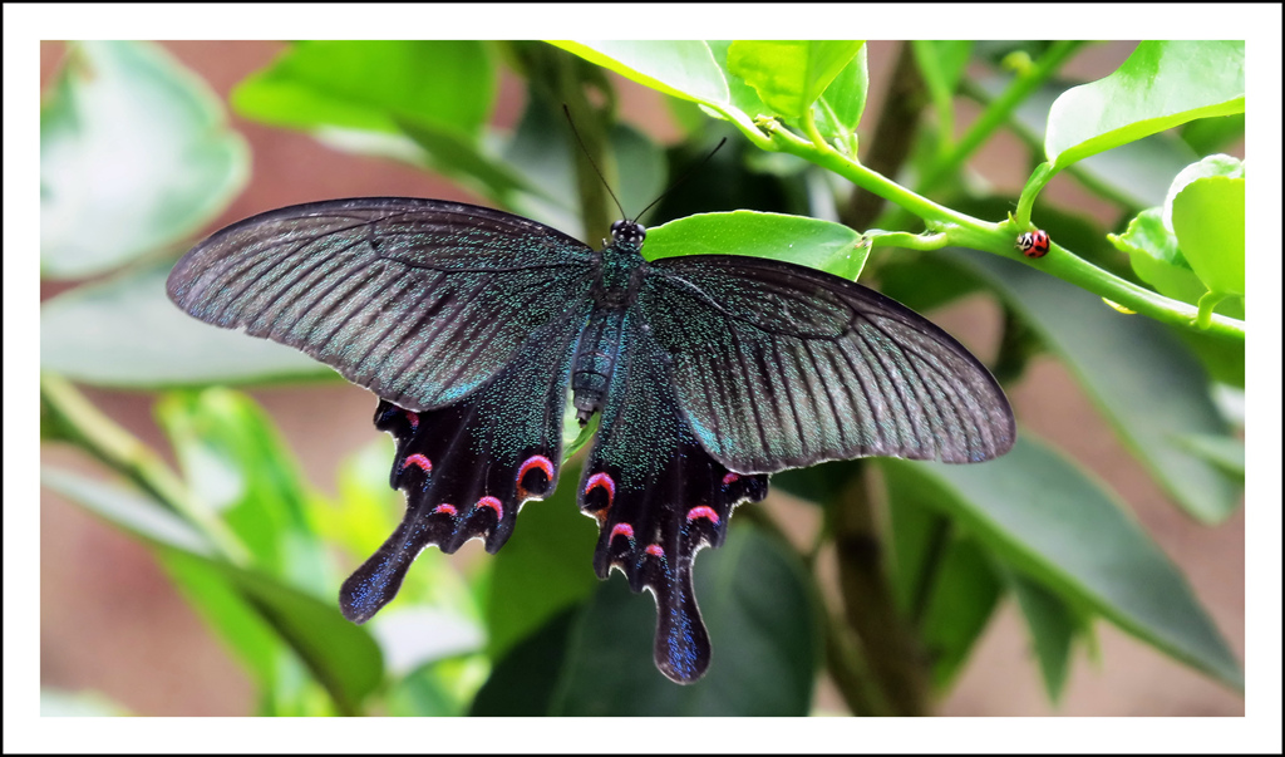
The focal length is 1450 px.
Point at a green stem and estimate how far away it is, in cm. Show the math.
Location: (1005, 239)
Opposite edges: (769, 131), (1240, 339)
Apparent size = √((1240 − 769)² + (339 − 131)²) = 515 px
True size ≈ 5.4 cm
Distance from the camera = focal length × true size ÷ apparent size = 1450 × 5.4 ÷ 515 = 15.2 cm
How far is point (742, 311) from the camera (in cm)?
18.0
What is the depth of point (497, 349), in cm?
18.9
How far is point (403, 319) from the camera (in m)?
0.182
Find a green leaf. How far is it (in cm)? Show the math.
Location: (1074, 546)
Opposite edges: (879, 458), (1241, 672)
Apparent size = √((1241 − 879)² + (672 − 458)²) = 421 px
True size ≈ 6.7 cm
Distance from the camera = focal length × true size ÷ apparent size = 1450 × 6.7 ÷ 421 = 23.1 cm
